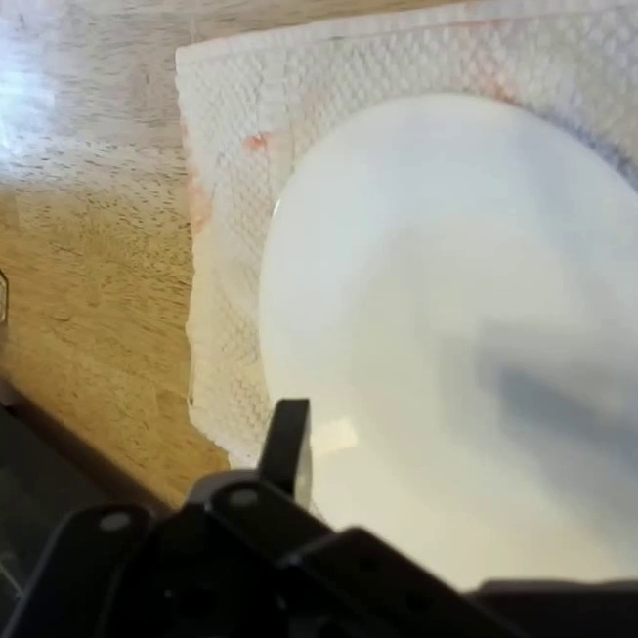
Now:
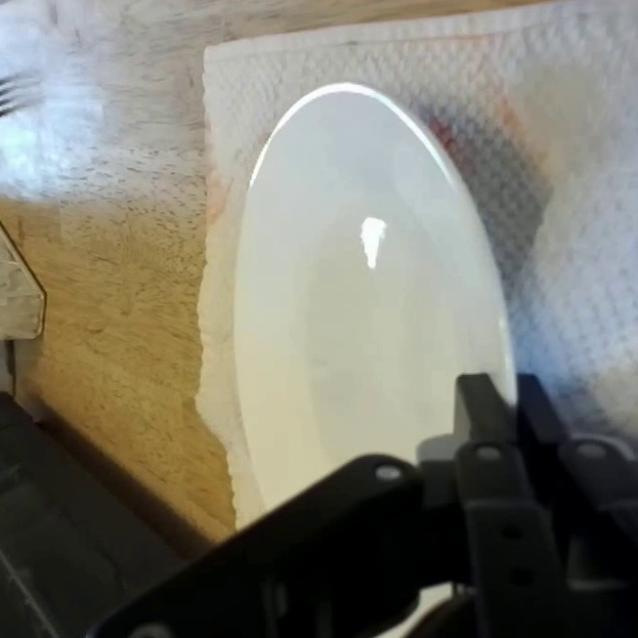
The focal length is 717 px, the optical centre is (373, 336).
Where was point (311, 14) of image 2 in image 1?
[267, 21]
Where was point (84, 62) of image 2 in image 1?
[31, 48]
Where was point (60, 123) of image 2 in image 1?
[9, 110]
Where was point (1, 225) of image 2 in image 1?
out of view
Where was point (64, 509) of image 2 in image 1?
[44, 499]
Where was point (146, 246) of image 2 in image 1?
[109, 239]
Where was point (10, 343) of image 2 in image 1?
out of view
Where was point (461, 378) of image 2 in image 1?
moved
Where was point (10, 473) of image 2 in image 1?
out of view
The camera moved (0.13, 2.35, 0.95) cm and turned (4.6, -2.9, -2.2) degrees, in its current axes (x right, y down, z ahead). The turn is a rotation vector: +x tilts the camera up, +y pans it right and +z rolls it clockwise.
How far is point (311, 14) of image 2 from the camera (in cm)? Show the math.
In image 1: (267, 21)
Lens distortion: small
Corrected for the turn = (267, 21) rotated by (-4.6, 2.9, 2.2) degrees = (317, 86)
Disparity in y = 86 − 14 = 72 px
Pixels from centre = 86 − 336 = -250 px
Depth = (focal length × move down − pixels from centre × move ahead) ÷ disparity = (717 × 2.35 − (-250) × 0.95) ÷ 72 = (1684.95 − (-237.5)) ÷ 72 = 1922.45 ÷ 72 = 26.7 cm
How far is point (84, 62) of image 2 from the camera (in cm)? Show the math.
In image 1: (31, 48)
Lens distortion: small
Corrected for the turn = (31, 48) rotated by (-4.6, 2.9, 2.2) degrees = (93, 107)
Disparity in y = 107 − 62 = 45 px
Pixels from centre = 107 − 336 = -229 px
Depth = (focal length × move down − pixels from centre × move ahead) ÷ disparity = (717 × 2.35 − (-229) × 0.95) ÷ 45 = (1684.95 − (-217.55)) ÷ 45 = 1902.5 ÷ 45 = 42.3 cm
